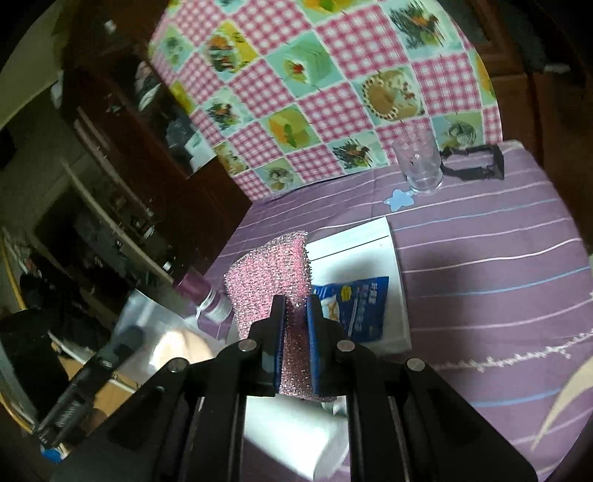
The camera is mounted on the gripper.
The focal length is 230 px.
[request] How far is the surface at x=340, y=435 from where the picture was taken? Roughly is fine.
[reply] Roughly 0.15 metres.
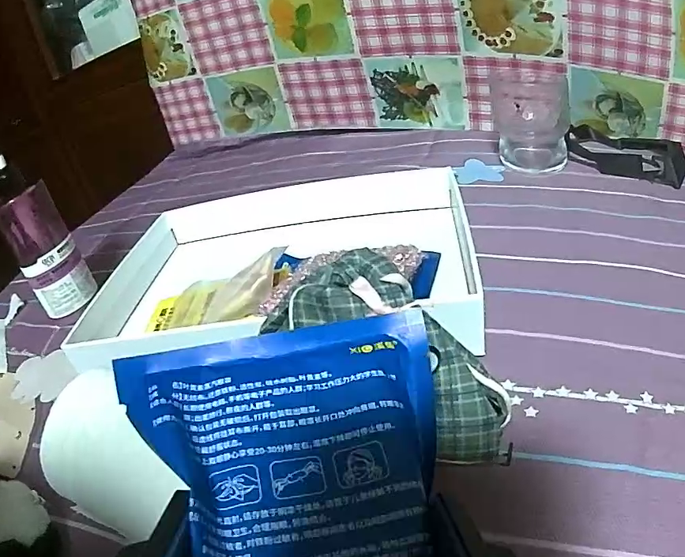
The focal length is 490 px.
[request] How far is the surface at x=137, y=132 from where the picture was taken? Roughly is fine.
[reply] Roughly 0.80 metres.
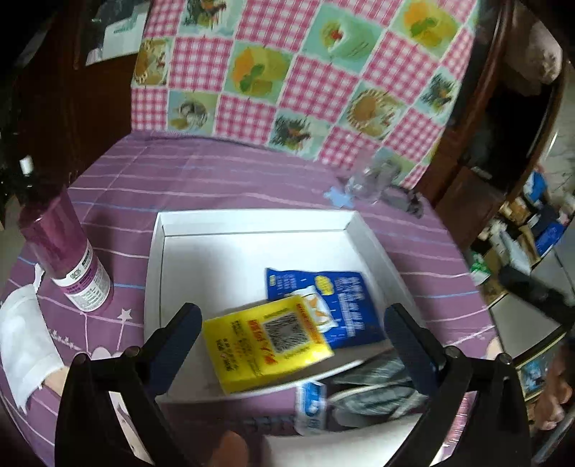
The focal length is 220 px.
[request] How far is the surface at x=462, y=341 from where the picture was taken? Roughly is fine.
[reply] Roughly 0.23 metres.
